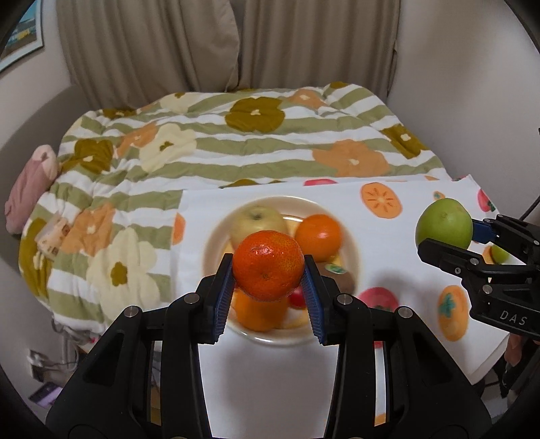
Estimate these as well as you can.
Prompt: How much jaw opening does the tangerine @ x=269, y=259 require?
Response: Probably around 1.5 inches.

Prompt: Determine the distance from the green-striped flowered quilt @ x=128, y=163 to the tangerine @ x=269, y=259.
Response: The distance is about 32.6 inches.

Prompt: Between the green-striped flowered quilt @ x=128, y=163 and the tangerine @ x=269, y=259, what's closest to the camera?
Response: Looks like the tangerine.

